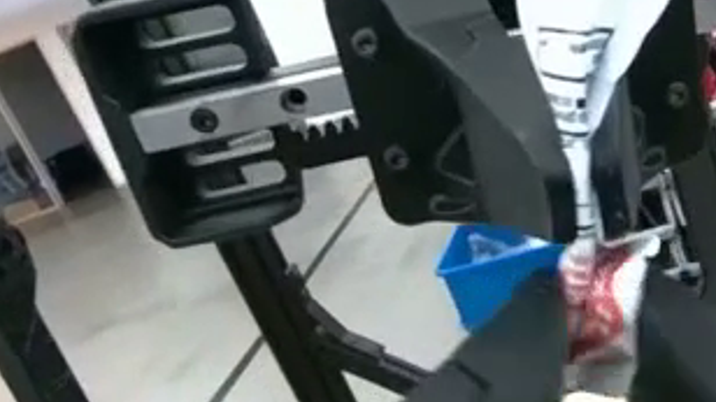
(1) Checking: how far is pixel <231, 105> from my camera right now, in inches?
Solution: 7.3 in
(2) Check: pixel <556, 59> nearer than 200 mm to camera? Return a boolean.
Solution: true
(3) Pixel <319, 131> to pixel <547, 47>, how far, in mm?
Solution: 88 mm
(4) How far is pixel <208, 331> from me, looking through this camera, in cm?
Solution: 375.8 cm
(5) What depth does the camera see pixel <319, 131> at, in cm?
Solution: 19.4 cm
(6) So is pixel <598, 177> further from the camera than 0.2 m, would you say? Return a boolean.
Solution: false
